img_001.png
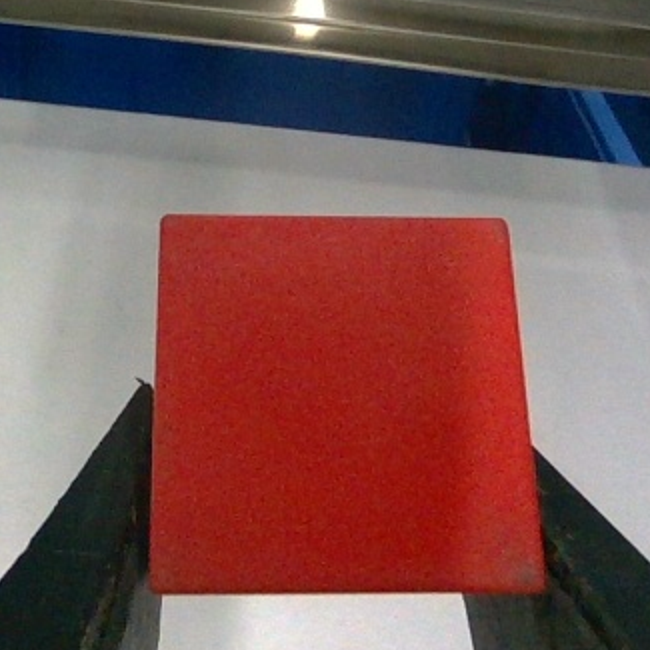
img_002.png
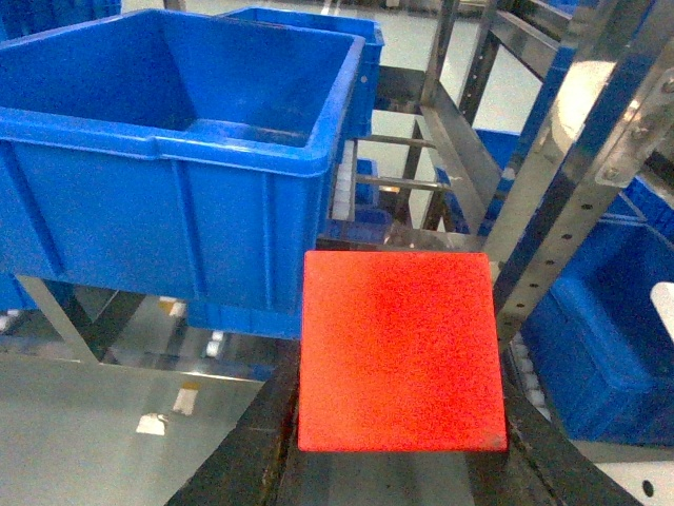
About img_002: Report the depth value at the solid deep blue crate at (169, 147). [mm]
274
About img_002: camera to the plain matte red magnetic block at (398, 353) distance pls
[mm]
73
